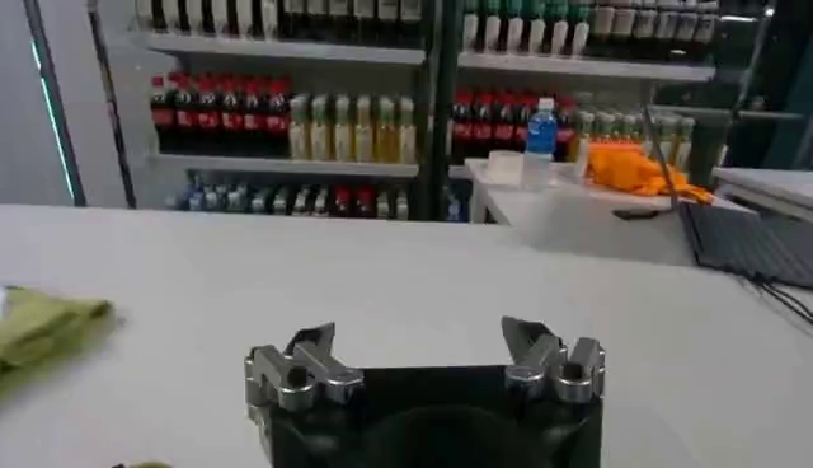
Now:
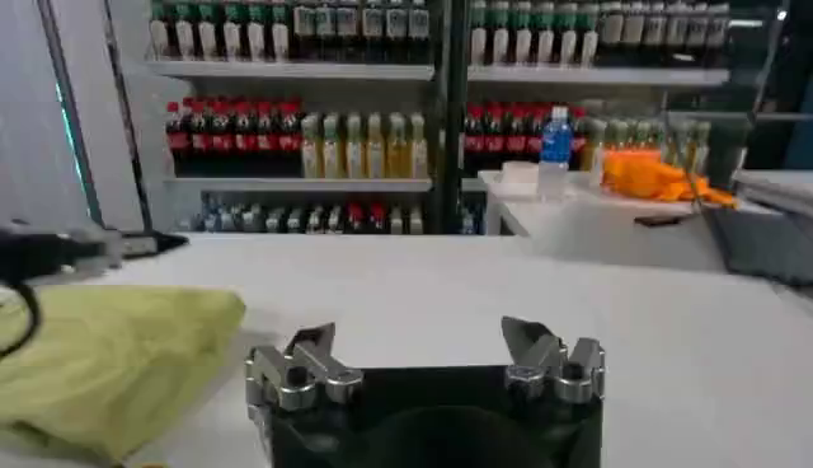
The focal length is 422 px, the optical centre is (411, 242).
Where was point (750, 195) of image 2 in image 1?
[728, 192]
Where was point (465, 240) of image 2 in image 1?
[451, 228]
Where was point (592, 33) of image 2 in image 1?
[583, 24]
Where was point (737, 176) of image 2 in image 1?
[717, 172]
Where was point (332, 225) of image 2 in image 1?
[318, 208]
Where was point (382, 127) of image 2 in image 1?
[372, 111]
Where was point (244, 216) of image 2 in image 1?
[230, 196]
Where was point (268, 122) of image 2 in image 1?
[256, 101]
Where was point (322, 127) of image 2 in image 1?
[310, 109]
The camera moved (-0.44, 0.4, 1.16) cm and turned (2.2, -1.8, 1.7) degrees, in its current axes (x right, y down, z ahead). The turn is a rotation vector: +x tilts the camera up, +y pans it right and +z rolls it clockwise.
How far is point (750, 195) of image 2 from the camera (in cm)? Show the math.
Same point in image 1: (728, 192)
Lens distortion: small
Corrected for the turn = (728, 192) rotated by (-2.2, 1.8, -1.7) degrees = (746, 198)
Shift in x = 746 - 750 = -4 px, too small to triangulate
Depth by eye ~ 127.8 cm
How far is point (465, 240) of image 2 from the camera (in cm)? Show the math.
Same point in image 1: (451, 228)
Lens distortion: small
Corrected for the turn = (451, 228) rotated by (-2.2, 1.8, -1.7) degrees = (464, 243)
Shift in y = 243 - 240 = 3 px, too small to triangulate
Depth by eye ~ 71.2 cm
